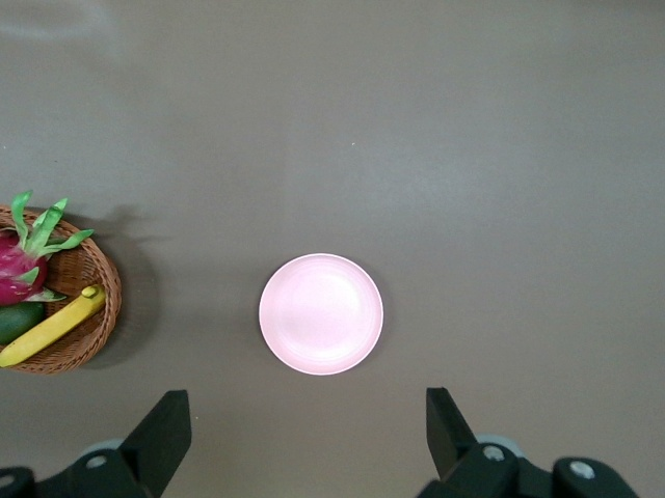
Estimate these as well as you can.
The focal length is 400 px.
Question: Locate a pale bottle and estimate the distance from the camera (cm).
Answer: not in the image

Question: Give a pixel on a pink plate, and its distance along the optical axis in cm.
Answer: <322, 314>, 65.4 cm

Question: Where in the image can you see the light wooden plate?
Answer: no light wooden plate visible

